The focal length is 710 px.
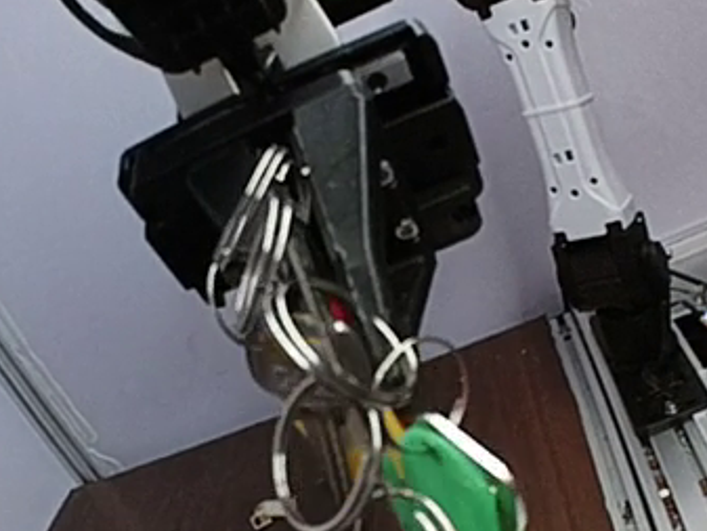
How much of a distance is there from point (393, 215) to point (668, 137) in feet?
2.149

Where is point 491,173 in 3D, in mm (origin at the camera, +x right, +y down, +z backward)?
(148, -100, -745)

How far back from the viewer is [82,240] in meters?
0.849

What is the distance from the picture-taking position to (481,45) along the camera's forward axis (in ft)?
2.289

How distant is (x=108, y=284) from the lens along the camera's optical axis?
0.872 metres

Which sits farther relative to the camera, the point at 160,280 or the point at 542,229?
the point at 160,280

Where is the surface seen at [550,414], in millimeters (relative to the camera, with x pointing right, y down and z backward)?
(180, 133, -615)

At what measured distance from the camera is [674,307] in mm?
652

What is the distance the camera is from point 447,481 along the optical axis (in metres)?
0.100

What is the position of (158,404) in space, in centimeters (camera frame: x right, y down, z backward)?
(-27.1, 19.0, -93.9)

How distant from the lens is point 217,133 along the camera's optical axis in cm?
18.5

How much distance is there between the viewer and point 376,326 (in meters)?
0.148

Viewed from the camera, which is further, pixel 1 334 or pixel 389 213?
pixel 1 334

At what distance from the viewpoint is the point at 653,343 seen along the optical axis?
0.569 metres

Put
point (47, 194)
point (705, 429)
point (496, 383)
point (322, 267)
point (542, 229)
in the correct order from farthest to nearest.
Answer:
point (47, 194), point (542, 229), point (496, 383), point (705, 429), point (322, 267)

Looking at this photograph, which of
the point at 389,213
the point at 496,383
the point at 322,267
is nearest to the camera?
the point at 322,267

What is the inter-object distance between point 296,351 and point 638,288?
48.2cm

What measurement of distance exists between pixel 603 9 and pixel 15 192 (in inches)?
28.68

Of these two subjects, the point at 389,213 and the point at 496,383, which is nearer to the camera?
the point at 389,213

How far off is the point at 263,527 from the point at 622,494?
34.8 cm

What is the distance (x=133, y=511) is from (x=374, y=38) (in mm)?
761

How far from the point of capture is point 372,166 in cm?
16.9

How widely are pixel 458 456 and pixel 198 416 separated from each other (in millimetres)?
889
